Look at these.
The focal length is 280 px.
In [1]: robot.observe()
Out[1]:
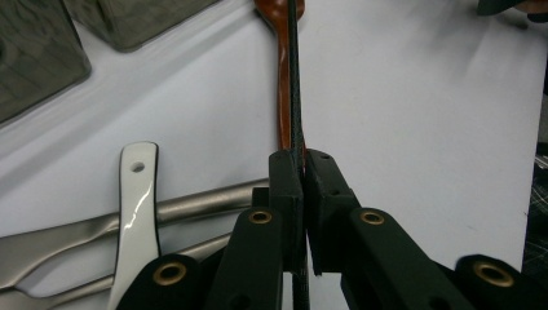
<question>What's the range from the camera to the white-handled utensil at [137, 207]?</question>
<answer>12.0 centimeters</answer>
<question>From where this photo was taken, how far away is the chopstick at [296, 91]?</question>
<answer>12.4 centimeters</answer>
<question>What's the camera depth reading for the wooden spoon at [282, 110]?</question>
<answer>17.1 centimeters</answer>
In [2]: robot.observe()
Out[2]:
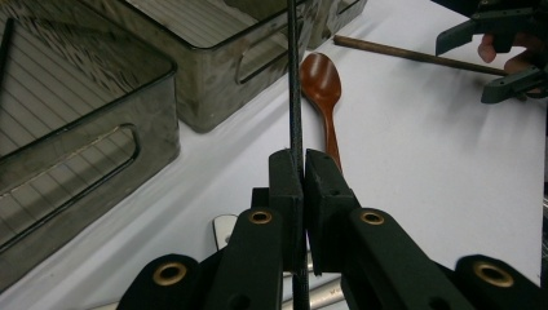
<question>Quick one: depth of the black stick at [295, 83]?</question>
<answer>12.7 centimeters</answer>
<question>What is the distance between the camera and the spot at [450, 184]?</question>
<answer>24.3 centimeters</answer>
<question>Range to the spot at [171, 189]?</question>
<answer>19.0 centimeters</answer>
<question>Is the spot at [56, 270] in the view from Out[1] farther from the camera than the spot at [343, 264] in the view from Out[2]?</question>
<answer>Yep</answer>
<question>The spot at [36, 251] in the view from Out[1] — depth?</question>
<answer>11.2 centimeters</answer>
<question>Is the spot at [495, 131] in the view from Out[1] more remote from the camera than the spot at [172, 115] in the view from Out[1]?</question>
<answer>Yep</answer>
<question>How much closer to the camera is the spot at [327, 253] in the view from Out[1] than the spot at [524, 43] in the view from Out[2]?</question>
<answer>21.6 centimeters</answer>
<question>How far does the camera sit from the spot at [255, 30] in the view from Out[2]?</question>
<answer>18.1 centimeters</answer>
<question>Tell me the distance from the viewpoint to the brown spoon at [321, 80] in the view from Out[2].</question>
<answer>26.1 centimeters</answer>
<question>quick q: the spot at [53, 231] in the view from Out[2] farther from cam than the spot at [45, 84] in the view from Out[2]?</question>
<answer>Nope</answer>
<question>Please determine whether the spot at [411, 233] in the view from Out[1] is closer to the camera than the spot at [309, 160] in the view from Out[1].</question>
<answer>Nope</answer>
